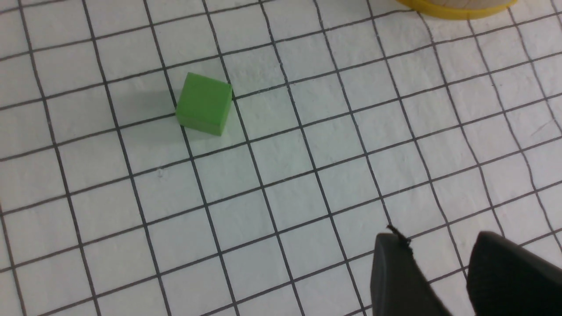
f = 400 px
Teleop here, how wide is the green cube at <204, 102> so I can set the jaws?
About 4 cm.
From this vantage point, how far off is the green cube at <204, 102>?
About 31 cm.
